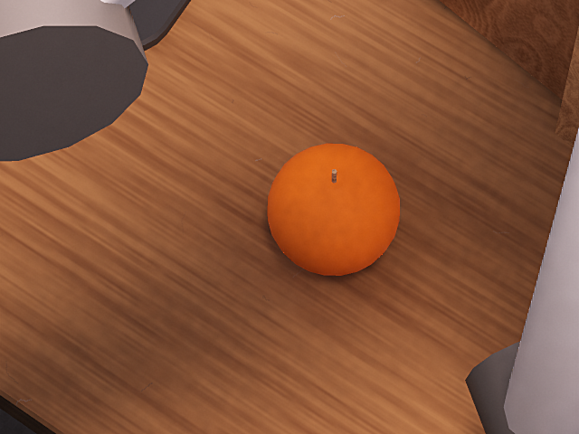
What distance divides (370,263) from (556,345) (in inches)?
11.91

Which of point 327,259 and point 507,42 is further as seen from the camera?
point 507,42

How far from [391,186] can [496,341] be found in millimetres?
98

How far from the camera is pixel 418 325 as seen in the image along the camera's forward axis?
3.384 feet

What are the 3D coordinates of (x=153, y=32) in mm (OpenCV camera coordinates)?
(-75, -102, 1101)

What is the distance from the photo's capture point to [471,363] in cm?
102.2

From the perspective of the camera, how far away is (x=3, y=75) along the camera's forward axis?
0.426 metres

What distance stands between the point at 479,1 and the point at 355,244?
0.545 feet

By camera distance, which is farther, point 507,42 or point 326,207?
point 507,42

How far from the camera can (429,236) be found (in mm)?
1054

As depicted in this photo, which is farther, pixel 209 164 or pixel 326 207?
pixel 209 164

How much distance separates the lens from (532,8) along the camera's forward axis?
1.038 m

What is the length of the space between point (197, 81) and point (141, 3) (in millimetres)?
56

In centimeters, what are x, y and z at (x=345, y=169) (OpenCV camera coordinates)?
(2.8, -2.4, 100.2)

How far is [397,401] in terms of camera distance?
101.3 centimetres

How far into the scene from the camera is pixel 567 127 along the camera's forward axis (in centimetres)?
106.6

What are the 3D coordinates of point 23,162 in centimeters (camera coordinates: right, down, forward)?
(-14.3, -3.0, 107.7)

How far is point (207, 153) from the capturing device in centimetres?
107.8

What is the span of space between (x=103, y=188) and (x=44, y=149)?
0.612 meters

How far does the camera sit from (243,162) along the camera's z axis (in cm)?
107.5

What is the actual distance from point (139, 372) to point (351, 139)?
0.574 feet
